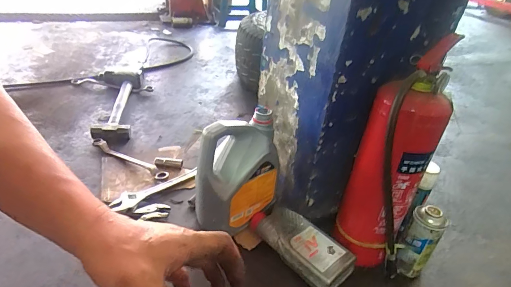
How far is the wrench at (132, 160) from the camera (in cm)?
95.9
